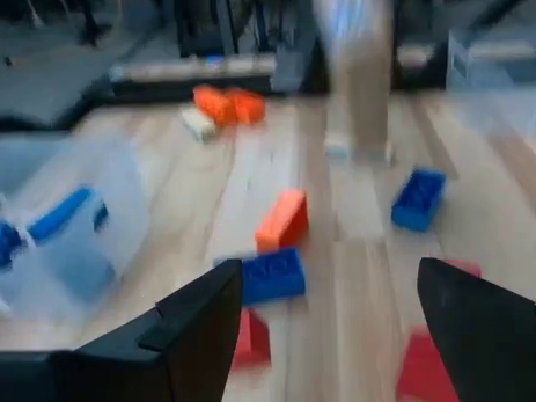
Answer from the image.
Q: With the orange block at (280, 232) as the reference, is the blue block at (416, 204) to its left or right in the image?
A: right
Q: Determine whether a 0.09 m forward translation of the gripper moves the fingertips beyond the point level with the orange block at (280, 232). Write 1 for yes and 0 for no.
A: 0
